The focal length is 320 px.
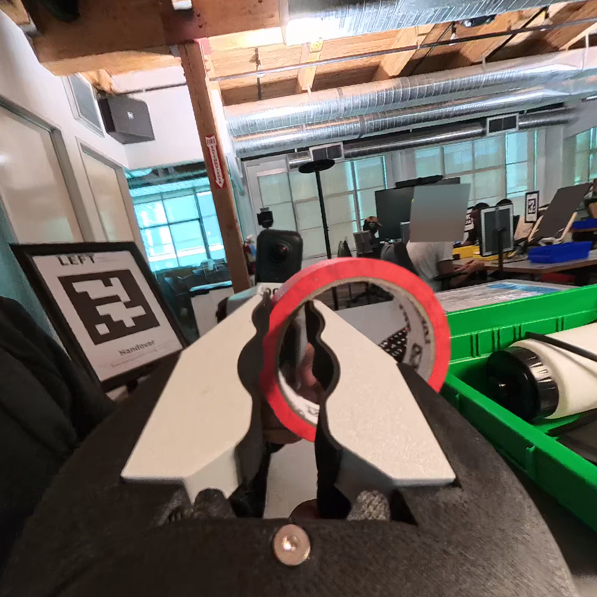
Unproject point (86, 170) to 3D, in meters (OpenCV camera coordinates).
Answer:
(-2.061, -1.197, 3.161)

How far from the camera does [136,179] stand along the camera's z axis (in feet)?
14.928

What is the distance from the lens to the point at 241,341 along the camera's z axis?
101mm

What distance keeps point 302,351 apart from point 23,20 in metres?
3.820

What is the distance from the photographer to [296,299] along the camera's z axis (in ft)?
0.461

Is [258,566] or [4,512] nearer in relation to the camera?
[258,566]

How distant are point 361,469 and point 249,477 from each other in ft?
0.093

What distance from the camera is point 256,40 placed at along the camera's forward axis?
306.2 centimetres

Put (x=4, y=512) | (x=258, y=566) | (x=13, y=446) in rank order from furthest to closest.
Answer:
(x=13, y=446), (x=4, y=512), (x=258, y=566)

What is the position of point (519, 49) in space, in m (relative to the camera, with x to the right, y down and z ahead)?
(3.009, -3.330, 4.741)

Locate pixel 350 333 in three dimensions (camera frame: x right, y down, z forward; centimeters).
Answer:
(1.8, 1.3, 10.8)

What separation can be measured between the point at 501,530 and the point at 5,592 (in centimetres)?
8.3

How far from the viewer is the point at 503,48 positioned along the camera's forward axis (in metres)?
4.665

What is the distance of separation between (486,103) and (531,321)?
5.990 metres

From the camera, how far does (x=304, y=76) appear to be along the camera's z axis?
14.092 feet

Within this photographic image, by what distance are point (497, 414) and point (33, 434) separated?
363 mm

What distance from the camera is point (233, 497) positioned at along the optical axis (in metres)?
0.221

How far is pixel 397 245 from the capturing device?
236.0cm

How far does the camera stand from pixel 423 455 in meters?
0.067

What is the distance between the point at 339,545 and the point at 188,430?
0.132 feet

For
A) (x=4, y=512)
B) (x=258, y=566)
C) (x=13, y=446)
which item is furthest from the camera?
(x=13, y=446)

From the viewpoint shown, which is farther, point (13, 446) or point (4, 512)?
point (13, 446)
